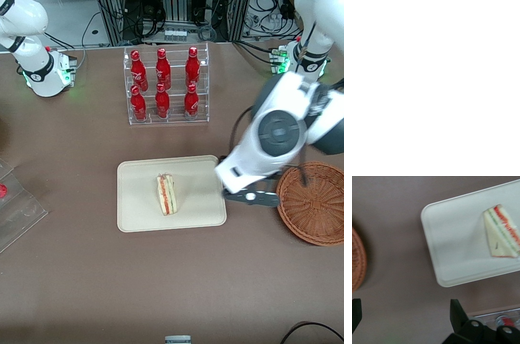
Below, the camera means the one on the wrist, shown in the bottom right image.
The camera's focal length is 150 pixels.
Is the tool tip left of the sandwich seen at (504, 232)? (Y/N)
Y.
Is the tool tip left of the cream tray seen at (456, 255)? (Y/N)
Y.
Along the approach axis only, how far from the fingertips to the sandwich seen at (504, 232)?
Close to 22 cm.
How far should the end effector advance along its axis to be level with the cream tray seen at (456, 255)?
30 cm.
